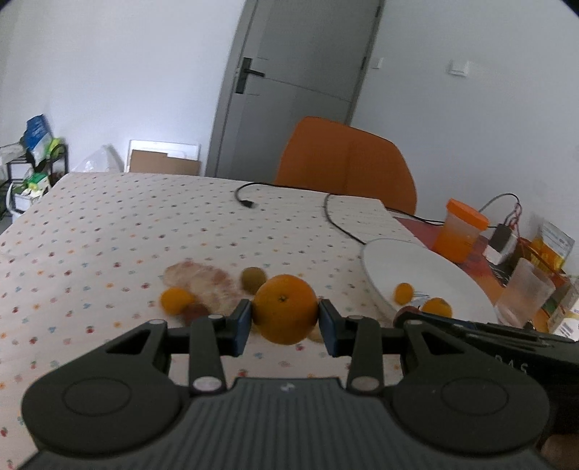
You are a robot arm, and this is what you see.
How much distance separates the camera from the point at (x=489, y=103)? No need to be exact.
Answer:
72 cm
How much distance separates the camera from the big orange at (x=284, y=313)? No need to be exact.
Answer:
13 cm
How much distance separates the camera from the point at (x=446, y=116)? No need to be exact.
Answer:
94 cm
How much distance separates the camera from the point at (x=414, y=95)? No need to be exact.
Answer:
112 cm
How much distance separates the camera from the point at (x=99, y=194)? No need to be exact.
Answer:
35 cm
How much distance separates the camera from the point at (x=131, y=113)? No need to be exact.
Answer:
129 cm
